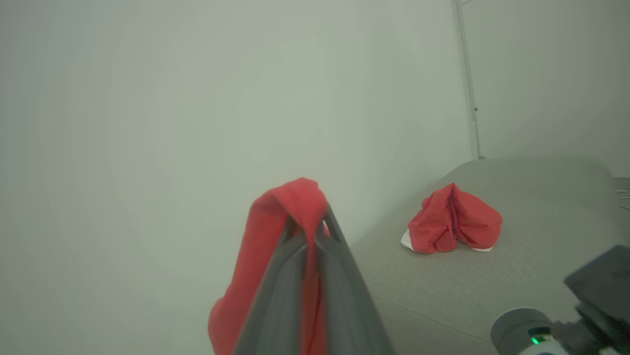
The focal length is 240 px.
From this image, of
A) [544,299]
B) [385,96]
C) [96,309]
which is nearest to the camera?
[544,299]

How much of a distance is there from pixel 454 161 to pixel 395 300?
1140mm

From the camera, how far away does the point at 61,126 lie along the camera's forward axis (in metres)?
0.392

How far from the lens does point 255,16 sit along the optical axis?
0.613 meters

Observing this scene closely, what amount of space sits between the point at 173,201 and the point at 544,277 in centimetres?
71.8

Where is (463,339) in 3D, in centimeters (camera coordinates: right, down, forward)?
(23.2, 23.9, 36.5)

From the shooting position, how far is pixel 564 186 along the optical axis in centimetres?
62.3

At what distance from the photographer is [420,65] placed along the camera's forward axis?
114.7 centimetres

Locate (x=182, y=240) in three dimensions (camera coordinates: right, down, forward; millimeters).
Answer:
(-298, 116, 526)

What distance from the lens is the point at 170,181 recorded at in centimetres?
50.7

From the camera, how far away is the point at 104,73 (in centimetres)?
42.7

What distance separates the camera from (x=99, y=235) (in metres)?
0.431

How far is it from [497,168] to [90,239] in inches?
46.74

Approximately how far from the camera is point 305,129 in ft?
2.412

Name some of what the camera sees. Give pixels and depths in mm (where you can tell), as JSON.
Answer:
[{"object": "cloth", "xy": [257, 248]}, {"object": "grey seat", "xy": [492, 291], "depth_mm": 397}]

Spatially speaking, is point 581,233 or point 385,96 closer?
point 581,233

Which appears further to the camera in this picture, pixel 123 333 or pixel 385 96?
pixel 385 96

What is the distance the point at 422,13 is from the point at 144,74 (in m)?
1.259
